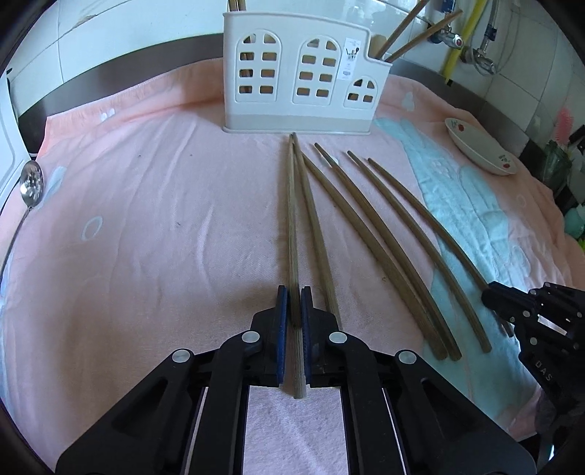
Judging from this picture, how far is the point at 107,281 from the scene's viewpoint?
11.3 centimetres

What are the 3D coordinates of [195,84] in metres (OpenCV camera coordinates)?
(-0.145, -0.220, 0.250)

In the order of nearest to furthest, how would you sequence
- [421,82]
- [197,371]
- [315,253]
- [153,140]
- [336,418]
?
[197,371] → [336,418] → [315,253] → [153,140] → [421,82]

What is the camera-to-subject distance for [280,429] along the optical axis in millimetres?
84

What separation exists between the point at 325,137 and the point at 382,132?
0.105 m

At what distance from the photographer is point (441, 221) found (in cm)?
18.8

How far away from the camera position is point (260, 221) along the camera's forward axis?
16.0cm

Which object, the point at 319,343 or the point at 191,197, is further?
the point at 191,197

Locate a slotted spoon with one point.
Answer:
[31,183]

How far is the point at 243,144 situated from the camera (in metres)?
0.219

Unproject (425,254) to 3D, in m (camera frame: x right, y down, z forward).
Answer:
(0.107, 0.015, 0.163)

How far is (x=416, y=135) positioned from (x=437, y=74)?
0.197 meters

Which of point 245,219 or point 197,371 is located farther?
point 245,219

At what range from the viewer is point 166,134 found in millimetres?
221

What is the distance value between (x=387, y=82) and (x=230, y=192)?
358mm

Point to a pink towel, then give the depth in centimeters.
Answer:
(146,219), 14.8 centimeters

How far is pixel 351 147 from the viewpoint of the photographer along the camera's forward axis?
0.242 metres

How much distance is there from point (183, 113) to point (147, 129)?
58 millimetres

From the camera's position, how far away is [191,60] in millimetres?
234
